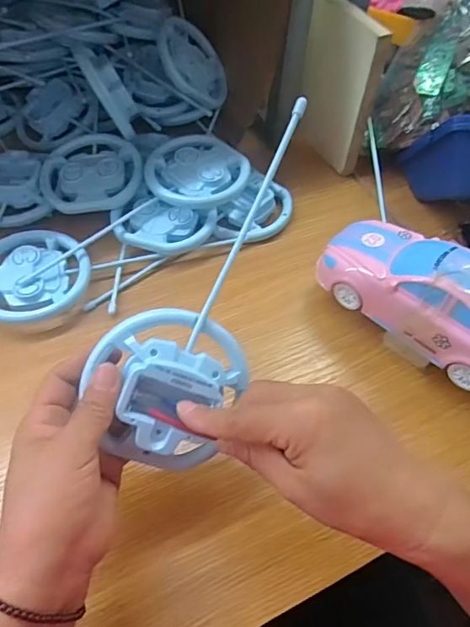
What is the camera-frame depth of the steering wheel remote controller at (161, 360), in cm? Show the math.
Opposite edges: (301, 96), (137, 462)
Physical size across the view ≈ 24.5 cm
Size in pixels = √((301 − 137)² + (462 − 96)²) = 401 px
Focal length ≈ 490 px
Distance from the camera = focal length × physical size / size in pixels = 490 × 24.5 / 401 = 29.9 cm
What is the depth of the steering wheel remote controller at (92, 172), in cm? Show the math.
Opposite edges: (40, 176), (142, 175)
Physical size across the view ≈ 10.9 cm
Size in pixels = √((142 − 40)² + (176 − 175)²) = 102 px
Distance from the camera = focal length × physical size / size in pixels = 490 × 10.9 / 102 = 52.4 cm
